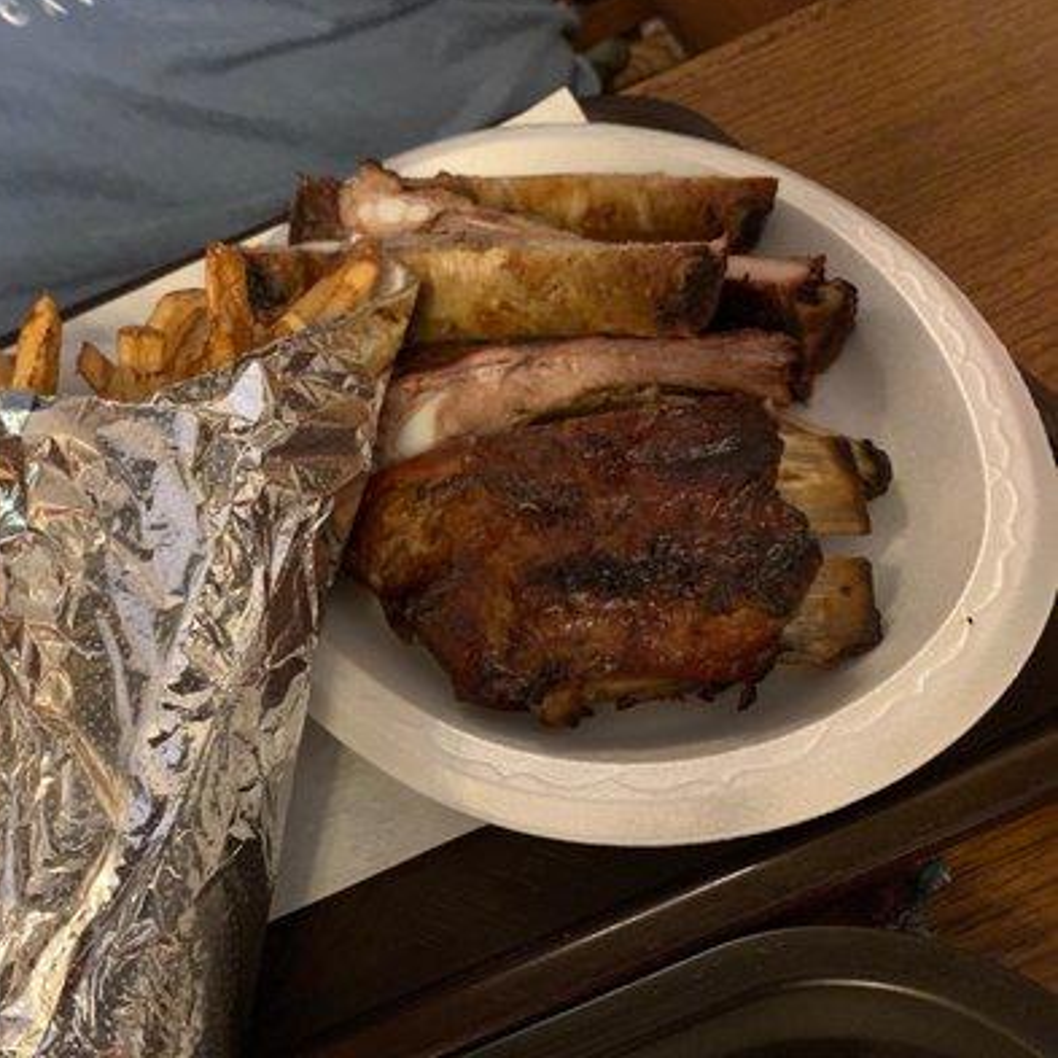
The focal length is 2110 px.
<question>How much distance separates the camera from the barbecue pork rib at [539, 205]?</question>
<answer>63.2 centimeters</answer>
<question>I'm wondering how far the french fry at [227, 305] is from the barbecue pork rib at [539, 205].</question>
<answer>10.7 centimeters</answer>
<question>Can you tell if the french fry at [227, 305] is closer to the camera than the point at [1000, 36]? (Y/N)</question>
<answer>Y</answer>
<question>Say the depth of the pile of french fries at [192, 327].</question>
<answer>61.3 centimeters</answer>
